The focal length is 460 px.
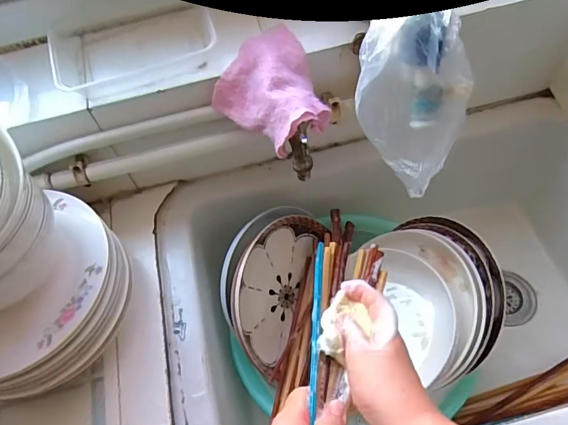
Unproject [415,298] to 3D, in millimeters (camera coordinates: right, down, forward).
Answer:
(164, 107, 570)

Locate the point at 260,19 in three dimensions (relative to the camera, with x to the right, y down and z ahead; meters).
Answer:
(-0.026, -0.220, 0.520)

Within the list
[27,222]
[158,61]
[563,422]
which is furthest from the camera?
[158,61]

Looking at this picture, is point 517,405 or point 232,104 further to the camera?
point 517,405

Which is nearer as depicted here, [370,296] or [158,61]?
[370,296]

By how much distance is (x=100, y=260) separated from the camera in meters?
0.450

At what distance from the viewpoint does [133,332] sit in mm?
495

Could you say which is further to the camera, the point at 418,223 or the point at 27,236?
the point at 418,223

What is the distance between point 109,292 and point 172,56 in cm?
26.0

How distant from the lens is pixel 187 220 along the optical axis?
1.897ft

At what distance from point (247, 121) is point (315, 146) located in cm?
16.2

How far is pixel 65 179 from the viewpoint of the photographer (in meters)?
0.511

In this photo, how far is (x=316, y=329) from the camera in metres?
0.399

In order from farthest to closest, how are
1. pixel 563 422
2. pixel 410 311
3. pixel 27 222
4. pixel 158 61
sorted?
pixel 410 311
pixel 158 61
pixel 563 422
pixel 27 222

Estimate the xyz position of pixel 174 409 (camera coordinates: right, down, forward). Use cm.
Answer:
(-10.8, 19.5, 45.3)

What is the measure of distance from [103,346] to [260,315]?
0.183m

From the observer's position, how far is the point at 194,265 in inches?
21.54

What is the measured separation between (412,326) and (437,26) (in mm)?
361

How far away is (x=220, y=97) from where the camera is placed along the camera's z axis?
491mm

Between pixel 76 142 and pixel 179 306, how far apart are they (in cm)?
21.0

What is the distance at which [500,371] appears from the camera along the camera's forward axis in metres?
0.698

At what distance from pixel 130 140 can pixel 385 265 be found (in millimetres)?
357

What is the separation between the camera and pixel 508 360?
0.694 m
